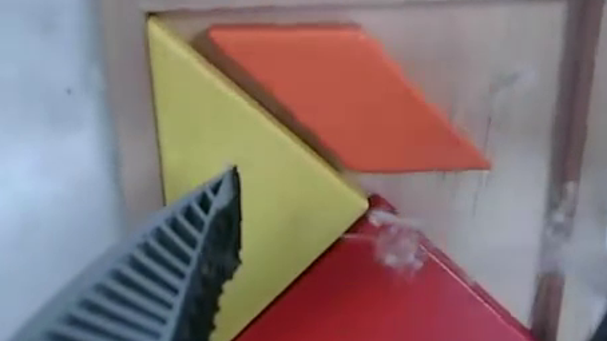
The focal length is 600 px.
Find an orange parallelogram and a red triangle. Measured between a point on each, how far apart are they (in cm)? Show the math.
Orange parallelogram: at (349, 96), depth ≈ 14.2 cm
Red triangle: at (383, 309), depth ≈ 15.9 cm
Gap across the image ≈ 5.7 cm
Depth gap = 15.9 - 14.2 = 1.7 cm
Total distance = √(gap across the image² + depth gap²) = √(5.7² + 1.7²) = 5.9 cm
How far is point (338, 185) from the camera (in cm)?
14.5
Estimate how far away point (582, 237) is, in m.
0.163
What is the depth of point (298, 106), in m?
0.142
